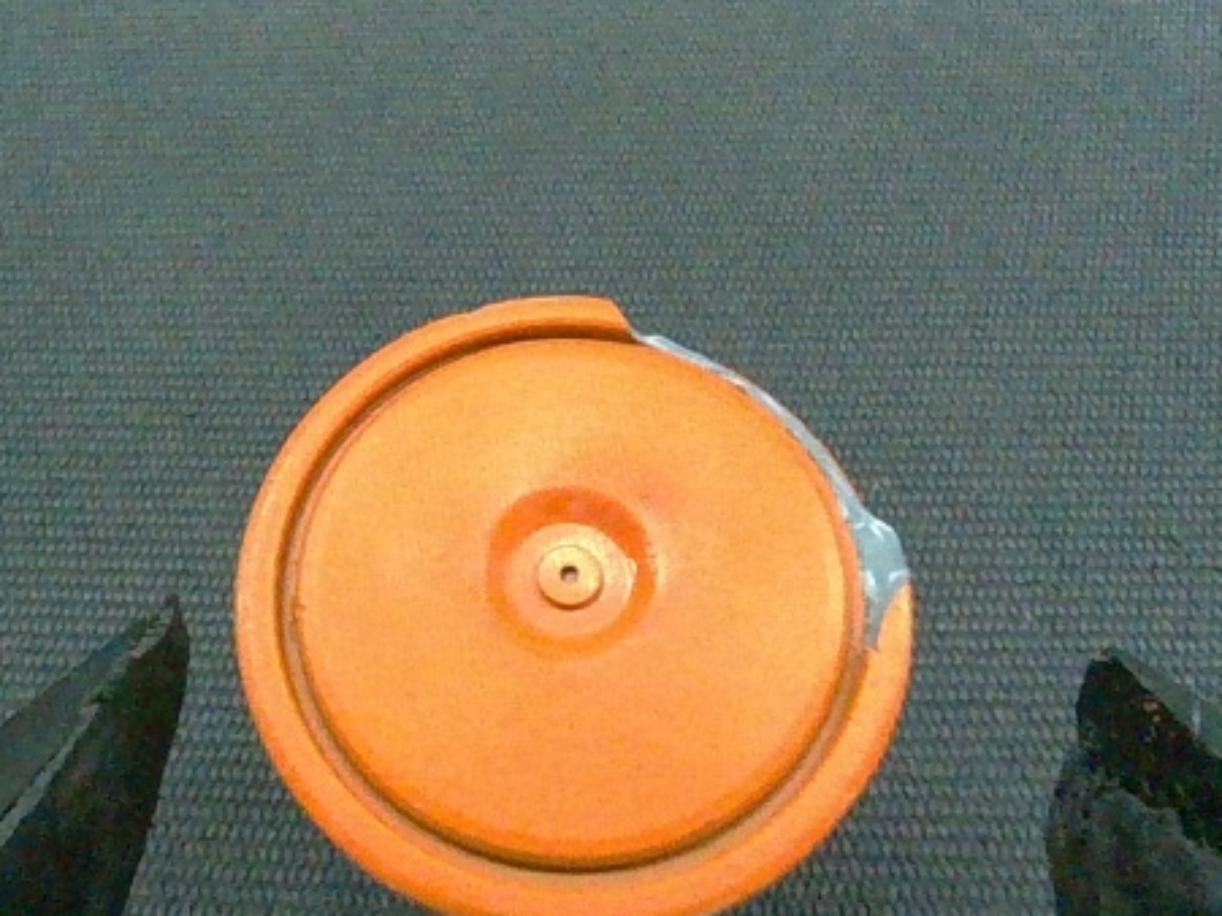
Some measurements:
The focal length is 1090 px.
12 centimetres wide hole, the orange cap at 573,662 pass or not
Yes.
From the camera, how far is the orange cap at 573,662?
7.3 centimetres.
